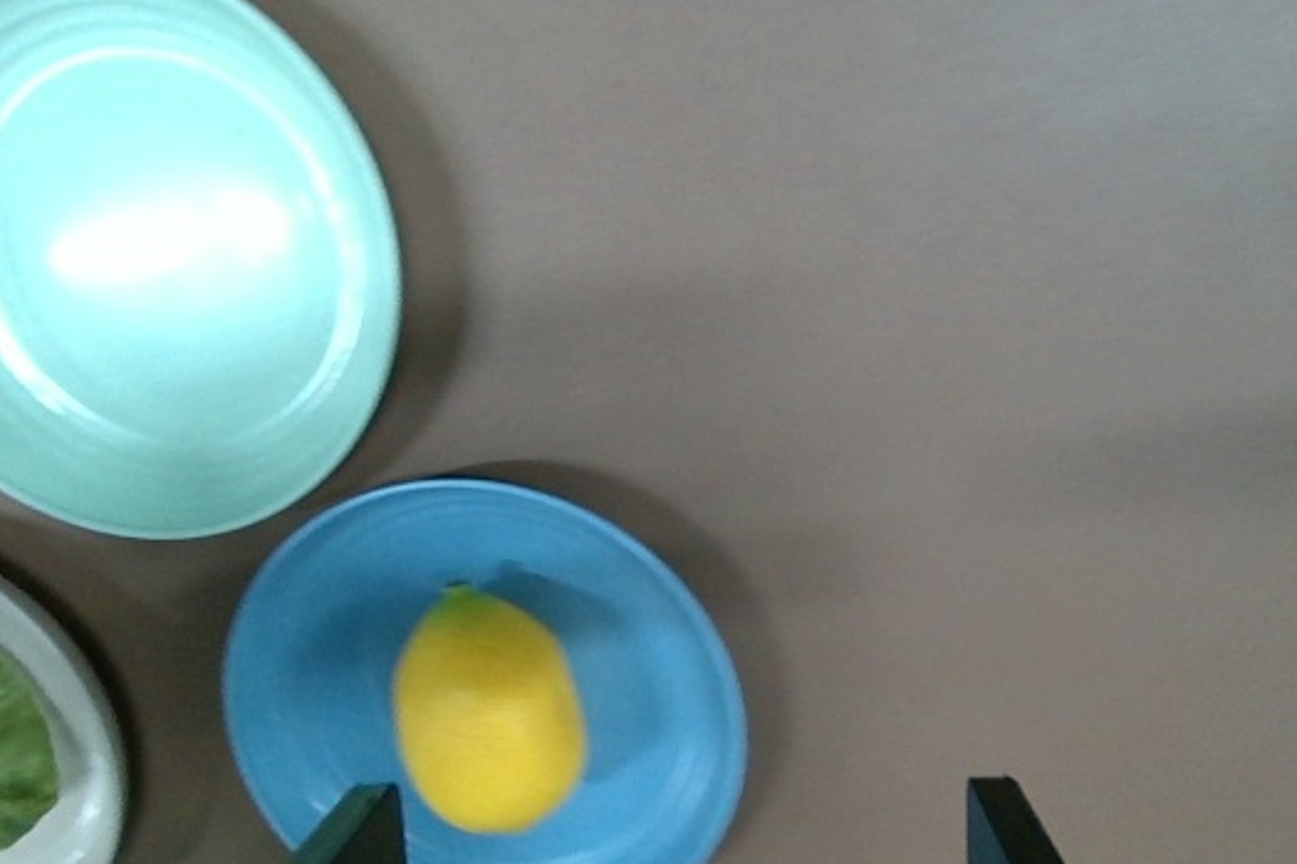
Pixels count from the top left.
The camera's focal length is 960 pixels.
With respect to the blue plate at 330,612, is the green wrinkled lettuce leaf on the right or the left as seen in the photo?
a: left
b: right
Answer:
a
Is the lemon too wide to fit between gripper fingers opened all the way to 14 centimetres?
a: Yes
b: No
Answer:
b
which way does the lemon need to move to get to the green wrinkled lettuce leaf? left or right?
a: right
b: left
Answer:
b
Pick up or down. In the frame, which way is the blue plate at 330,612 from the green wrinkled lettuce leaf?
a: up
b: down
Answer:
a
